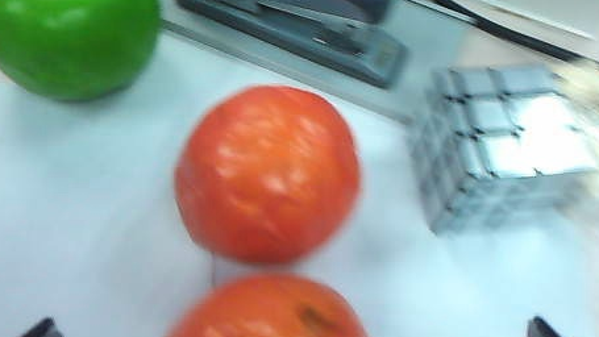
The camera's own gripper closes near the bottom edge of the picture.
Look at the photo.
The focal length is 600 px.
Q: Operator question: is the white paper seen at (50, 215) on the right of the gripper?
(A) No
(B) Yes
A: (A) No
Q: Is the orange-red round fruit seen at (267, 171) less than 30 centimeters from the gripper's fingertips?
(A) No
(B) Yes
A: (B) Yes
Q: gripper pushed 23 centimeters where it points... still short of the white paper seen at (50, 215)?
(A) No
(B) Yes
A: (A) No
